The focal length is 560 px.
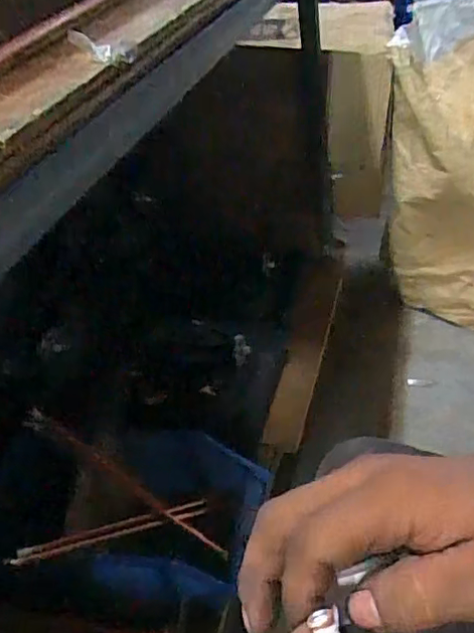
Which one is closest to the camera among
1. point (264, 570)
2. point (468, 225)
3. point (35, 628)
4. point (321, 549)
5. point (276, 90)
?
point (321, 549)

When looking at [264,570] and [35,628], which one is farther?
[35,628]

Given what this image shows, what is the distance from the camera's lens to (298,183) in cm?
121.3

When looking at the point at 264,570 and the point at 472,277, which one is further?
the point at 472,277

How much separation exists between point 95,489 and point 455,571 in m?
0.639

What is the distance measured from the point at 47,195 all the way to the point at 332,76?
878mm

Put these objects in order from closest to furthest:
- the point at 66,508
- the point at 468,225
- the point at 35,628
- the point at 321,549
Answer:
the point at 321,549 → the point at 35,628 → the point at 66,508 → the point at 468,225

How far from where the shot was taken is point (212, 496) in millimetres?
782

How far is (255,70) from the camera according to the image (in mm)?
1024

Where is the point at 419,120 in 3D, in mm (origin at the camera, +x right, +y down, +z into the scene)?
(351, -369, 1078)

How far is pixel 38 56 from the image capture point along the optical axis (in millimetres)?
363

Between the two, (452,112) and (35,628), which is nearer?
(35,628)

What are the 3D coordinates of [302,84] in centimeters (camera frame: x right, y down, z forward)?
(12.6, -41.2, 106.1)

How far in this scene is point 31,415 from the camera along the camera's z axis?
754 mm

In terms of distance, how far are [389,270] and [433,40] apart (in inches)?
19.79

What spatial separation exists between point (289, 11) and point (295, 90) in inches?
14.58

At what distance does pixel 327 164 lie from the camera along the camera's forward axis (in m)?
1.174

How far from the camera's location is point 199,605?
0.640 metres

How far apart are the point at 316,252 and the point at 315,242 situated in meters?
0.022

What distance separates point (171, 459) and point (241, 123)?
0.637 m

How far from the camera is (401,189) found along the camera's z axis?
3.838 ft

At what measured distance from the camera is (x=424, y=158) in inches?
44.93

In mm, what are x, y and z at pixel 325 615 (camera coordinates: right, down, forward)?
(32, 107, 189)
